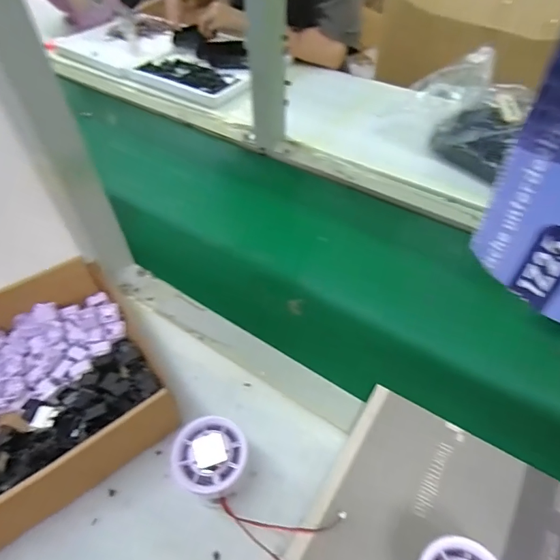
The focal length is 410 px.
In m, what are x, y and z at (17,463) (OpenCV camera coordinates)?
(-0.226, 0.158, 0.355)

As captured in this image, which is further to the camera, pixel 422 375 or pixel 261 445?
pixel 422 375

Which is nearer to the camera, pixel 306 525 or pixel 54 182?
pixel 306 525

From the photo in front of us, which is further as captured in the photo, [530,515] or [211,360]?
[211,360]

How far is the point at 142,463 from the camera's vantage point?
0.37 m

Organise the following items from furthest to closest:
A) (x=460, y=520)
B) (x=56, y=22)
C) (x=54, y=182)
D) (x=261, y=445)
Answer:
(x=56, y=22) → (x=54, y=182) → (x=261, y=445) → (x=460, y=520)

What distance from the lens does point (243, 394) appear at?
1.344ft

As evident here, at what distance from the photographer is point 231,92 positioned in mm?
821

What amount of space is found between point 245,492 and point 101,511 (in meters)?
0.12

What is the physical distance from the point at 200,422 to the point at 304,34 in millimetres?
861

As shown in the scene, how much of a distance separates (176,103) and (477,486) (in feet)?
2.69

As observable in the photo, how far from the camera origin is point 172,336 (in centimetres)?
45.0

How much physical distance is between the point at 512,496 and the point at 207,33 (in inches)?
40.12

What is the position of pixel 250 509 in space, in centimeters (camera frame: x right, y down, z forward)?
(-2.4, 18.8, 33.8)

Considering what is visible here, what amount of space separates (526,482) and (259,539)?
0.740ft

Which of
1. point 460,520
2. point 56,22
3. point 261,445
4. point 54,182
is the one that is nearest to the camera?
point 460,520

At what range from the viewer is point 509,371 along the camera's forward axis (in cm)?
42.9

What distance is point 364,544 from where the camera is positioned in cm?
31.8

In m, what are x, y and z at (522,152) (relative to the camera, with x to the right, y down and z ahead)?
(0.097, -0.051, 0.165)

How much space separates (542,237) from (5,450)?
43.3 centimetres

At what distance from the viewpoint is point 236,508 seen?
0.34 metres

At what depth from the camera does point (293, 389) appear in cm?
41.8

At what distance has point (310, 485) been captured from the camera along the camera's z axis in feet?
1.16
